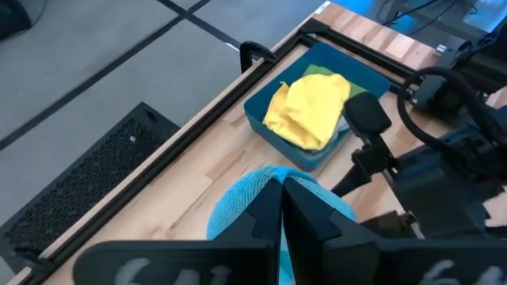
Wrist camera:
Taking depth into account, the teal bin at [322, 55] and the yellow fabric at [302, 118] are 22.1 cm apart.
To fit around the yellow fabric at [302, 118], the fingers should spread 13.6 cm.
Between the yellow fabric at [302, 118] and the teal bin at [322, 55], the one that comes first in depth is the yellow fabric.
